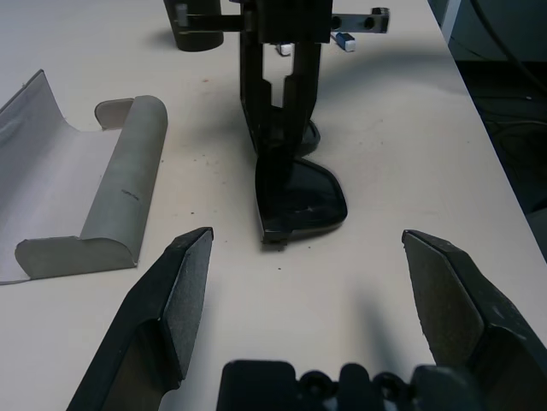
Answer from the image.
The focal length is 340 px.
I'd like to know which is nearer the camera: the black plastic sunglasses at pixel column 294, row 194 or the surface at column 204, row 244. The surface at column 204, row 244
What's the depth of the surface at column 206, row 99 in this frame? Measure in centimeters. 30.4 cm
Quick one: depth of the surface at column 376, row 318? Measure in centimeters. 14.2 cm
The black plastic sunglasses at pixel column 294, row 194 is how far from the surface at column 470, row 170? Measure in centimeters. 11.4 cm
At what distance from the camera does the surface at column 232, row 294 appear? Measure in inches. 6.1 in
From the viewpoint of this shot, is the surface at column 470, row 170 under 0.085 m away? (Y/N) N
